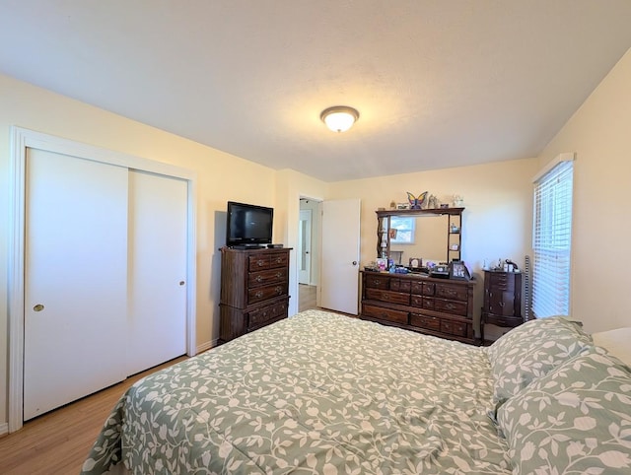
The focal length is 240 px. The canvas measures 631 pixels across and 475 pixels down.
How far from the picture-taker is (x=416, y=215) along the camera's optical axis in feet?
12.4

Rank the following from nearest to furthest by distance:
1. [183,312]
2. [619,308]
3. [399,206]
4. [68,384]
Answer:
[619,308]
[68,384]
[183,312]
[399,206]

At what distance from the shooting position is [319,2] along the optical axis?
3.49 ft

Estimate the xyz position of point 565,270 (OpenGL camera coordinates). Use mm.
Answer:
(2131, -282, -2088)

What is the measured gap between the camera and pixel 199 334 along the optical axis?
9.50 ft

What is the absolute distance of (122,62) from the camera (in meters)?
1.48

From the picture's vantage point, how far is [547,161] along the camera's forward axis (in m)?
2.63

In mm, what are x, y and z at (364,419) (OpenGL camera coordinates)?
(194, -724, -975)

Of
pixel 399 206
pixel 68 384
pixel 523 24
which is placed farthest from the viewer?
pixel 399 206

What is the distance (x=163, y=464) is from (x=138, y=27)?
6.43 ft

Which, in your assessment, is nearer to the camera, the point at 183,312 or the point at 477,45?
the point at 477,45

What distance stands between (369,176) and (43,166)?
12.5ft

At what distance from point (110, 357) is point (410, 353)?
2524mm

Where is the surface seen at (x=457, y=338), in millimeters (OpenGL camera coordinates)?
(1794, -1272, -3084)

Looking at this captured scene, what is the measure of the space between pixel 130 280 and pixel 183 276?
51 cm

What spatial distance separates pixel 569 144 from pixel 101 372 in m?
4.44

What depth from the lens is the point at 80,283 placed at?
2000 mm

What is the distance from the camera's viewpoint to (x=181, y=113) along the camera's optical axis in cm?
210

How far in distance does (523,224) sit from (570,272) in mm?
1420

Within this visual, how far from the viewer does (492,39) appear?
1235 millimetres

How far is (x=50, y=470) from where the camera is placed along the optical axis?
144cm

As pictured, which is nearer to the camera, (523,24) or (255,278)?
(523,24)
